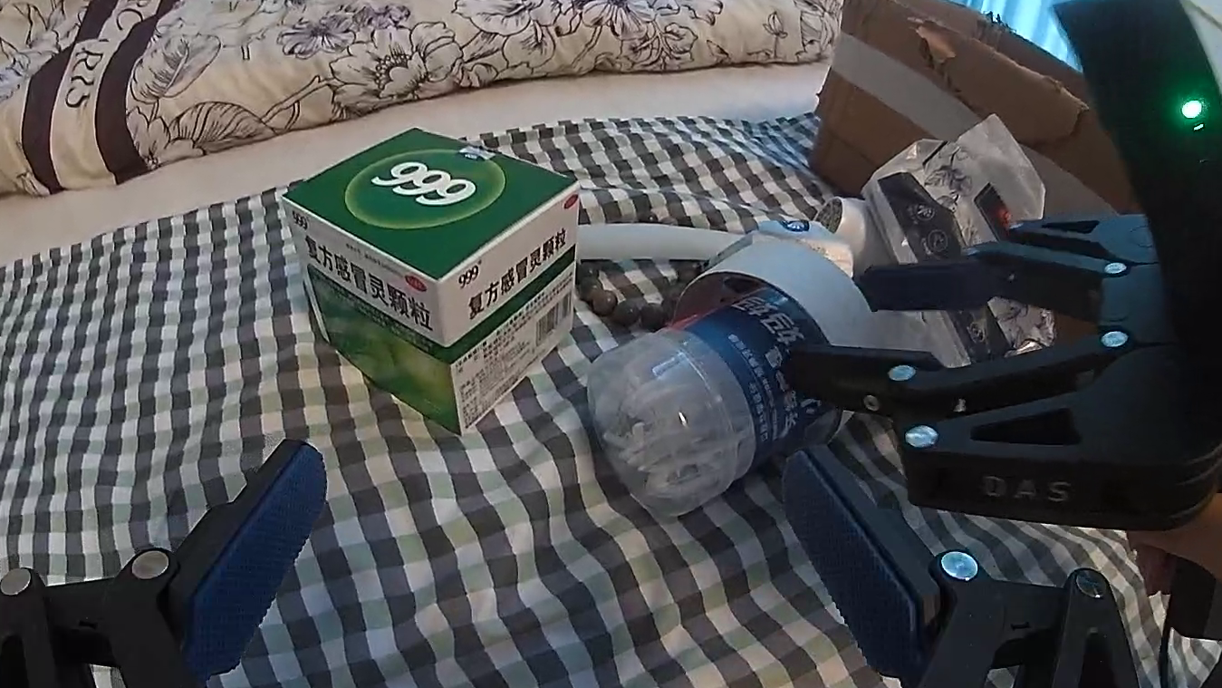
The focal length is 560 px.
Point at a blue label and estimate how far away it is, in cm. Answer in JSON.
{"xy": [753, 335], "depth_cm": 16.9}
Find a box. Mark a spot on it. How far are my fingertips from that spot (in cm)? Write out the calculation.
Where the fingertips would meet: pixel (551, 434), depth: about 13.1 cm
Box: pixel (436, 249), depth: about 16.5 cm
Ahead = object depth - fingertip depth = 16.5 - 13.1 = 3.4 cm
Right of the fingertips: about -3.5 cm
Down from the fingertips: about -4.6 cm
Total distance = sqrt(ahead^2 + right^2 + down^2) = sqrt(3.4^2 + (-3.5)^2 + (-4.6)^2) = 6.7 cm
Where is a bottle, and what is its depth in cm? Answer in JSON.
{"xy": [692, 404], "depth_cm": 16.1}
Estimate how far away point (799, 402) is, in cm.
16.6
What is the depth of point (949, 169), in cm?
21.4
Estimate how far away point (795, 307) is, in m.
0.165
